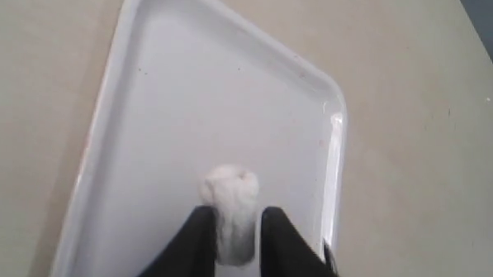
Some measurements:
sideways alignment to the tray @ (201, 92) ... Left by 20 mm
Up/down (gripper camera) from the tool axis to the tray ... Up
